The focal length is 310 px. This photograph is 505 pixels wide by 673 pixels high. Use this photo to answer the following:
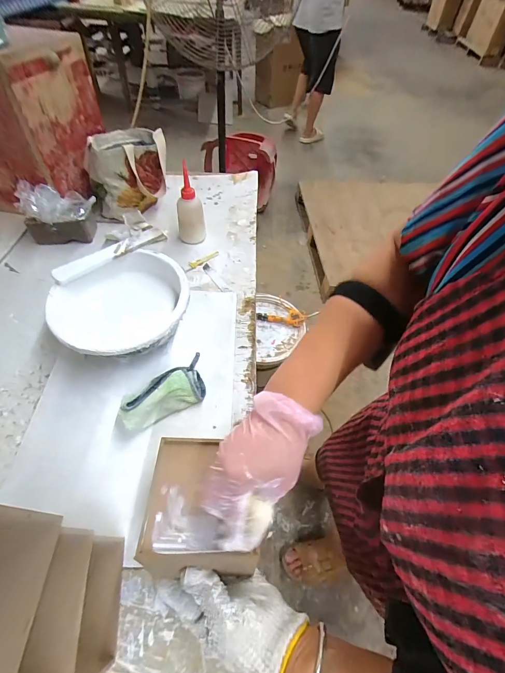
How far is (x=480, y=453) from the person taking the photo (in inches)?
6.16

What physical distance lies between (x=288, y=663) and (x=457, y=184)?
1.300 ft

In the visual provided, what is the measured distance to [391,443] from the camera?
230 mm

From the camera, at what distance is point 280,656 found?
10.41 inches

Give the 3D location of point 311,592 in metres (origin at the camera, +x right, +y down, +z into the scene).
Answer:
(0.174, 0.751, 0.910)

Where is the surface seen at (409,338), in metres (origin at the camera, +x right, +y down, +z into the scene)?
(0.119, 0.001, 0.235)

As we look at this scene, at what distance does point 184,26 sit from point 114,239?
2327mm

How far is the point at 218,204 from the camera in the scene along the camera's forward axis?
84.4 cm

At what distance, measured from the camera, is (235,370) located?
540 mm

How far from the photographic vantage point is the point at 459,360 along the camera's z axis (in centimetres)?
18.3

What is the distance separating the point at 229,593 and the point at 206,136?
2859 mm

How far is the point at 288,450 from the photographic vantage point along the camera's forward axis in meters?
0.26

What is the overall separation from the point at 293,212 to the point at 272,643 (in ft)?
6.29

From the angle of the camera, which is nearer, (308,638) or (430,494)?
(430,494)

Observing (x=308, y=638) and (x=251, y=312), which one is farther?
(x=251, y=312)

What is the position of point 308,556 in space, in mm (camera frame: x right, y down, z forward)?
(162, 642, 904)

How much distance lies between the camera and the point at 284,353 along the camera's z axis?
1029 millimetres

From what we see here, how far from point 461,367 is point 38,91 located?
2.707 feet

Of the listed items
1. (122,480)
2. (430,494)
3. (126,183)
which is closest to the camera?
(430,494)

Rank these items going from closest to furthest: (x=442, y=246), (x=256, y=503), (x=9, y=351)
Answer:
(x=442, y=246) → (x=256, y=503) → (x=9, y=351)

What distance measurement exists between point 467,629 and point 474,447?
86mm

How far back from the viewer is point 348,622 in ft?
2.84

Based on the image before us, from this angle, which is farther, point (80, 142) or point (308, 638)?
point (80, 142)
